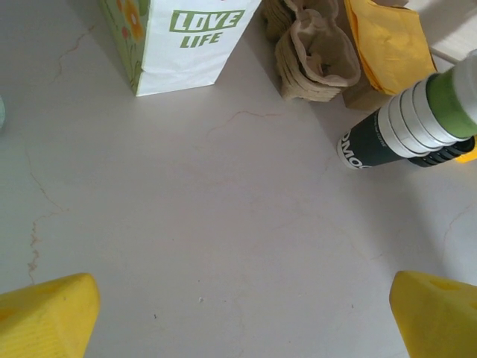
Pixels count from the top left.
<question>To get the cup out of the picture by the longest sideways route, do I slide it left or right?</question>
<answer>Left</answer>
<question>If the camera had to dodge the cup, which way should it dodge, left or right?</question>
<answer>Left</answer>
